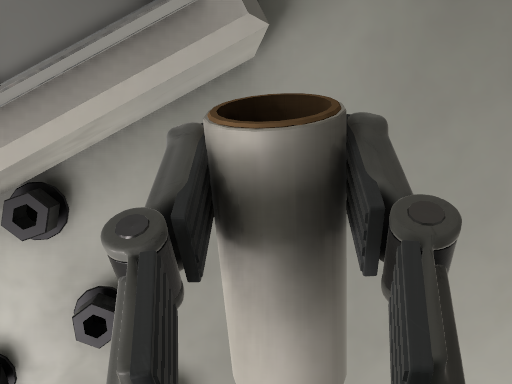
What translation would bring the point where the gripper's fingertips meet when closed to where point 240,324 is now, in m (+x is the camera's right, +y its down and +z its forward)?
(-0.011, 0.045, 0.004)

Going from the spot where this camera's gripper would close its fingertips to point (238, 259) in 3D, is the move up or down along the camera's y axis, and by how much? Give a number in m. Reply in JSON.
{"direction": "down", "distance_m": 0.024}

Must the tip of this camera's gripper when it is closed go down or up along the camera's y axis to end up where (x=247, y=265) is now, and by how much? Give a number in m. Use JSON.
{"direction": "down", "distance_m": 0.025}

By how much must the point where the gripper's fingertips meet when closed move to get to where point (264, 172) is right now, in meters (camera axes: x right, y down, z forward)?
(-0.004, -0.001, -0.021)

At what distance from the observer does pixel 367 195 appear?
10.8cm

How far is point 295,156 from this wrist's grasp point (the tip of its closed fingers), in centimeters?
2.3

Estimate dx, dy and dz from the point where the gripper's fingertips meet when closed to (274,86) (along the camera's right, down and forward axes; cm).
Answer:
(0.7, -7.3, 20.1)

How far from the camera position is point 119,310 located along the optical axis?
9.6 cm

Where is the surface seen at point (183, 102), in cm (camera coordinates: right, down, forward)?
(-5.3, -6.5, 33.3)

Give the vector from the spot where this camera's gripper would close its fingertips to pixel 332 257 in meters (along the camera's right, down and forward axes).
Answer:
(0.016, 0.023, -0.005)

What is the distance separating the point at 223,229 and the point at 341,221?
0.034 m

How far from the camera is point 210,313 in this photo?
0.355m

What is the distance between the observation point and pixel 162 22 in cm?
21.5

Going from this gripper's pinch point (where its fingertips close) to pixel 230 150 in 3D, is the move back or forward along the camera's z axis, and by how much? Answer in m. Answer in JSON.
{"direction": "back", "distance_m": 0.019}

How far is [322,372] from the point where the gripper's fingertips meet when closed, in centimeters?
6.2

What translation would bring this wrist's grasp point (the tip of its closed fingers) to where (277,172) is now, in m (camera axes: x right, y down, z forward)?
(-0.001, 0.000, -0.021)

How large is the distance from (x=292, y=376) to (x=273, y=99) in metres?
0.087

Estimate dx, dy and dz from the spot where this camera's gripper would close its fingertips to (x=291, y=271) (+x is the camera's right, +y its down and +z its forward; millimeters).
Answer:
(3, 26, -11)

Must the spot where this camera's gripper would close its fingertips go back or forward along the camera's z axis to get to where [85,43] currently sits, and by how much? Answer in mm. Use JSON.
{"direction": "forward", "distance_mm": 45}
